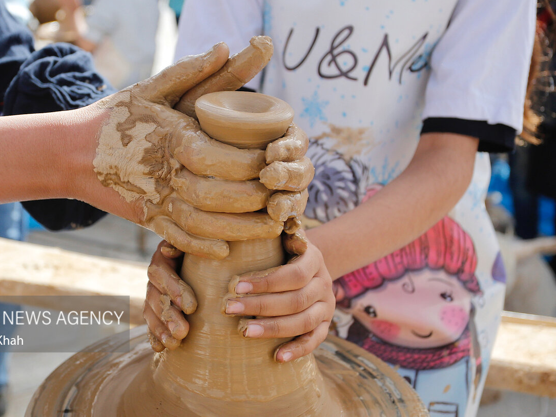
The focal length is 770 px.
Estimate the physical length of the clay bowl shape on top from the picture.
Based on the photo, the length of the clay bowl shape on top is estimated at 7.9 cm.
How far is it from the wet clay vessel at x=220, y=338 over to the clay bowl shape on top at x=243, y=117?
The Euclidean distance from the wet clay vessel at x=220, y=338 to the clay bowl shape on top at x=243, y=117 measures 19.8 cm.
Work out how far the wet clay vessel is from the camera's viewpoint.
Relative to the camera, the wet clay vessel sits at a depth of 68.3 cm.
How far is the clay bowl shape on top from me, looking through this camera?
The depth of the clay bowl shape on top is 63.1 cm.
